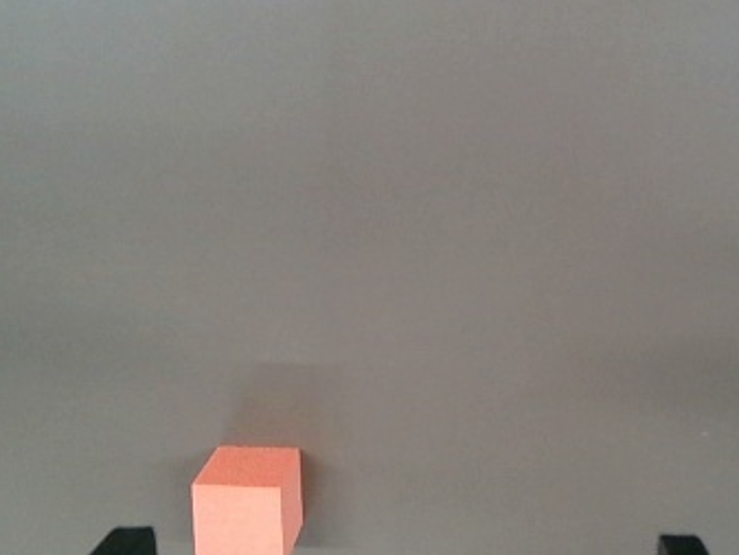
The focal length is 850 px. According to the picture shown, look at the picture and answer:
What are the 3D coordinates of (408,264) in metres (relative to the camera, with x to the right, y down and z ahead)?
(0.028, -0.009, 0.587)

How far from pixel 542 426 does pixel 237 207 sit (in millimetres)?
265

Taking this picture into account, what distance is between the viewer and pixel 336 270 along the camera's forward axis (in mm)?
595

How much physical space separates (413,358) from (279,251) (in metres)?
0.12

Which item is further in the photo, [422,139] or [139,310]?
[139,310]

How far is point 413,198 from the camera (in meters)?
0.57

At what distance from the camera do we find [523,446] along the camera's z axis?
61.4 centimetres

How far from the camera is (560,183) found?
21.94 inches

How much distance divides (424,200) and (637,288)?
15.9 cm

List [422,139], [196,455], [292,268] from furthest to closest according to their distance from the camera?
1. [196,455]
2. [292,268]
3. [422,139]

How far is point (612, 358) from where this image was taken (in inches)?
23.11

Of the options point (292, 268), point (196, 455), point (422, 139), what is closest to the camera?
point (422, 139)

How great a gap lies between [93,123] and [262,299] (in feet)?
0.53

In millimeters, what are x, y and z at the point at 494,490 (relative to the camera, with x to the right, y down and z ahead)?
(93, 157, 628)

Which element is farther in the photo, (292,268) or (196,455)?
(196,455)

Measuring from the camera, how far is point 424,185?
22.45 inches

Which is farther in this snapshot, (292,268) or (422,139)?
(292,268)

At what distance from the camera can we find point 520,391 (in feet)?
1.98

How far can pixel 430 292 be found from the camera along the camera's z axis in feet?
1.94

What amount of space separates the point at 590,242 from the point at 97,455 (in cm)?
39.3

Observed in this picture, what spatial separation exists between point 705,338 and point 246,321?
32.2cm

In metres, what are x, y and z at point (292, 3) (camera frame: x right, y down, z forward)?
(-0.049, -0.177, 0.548)

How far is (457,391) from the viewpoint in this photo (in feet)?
2.00
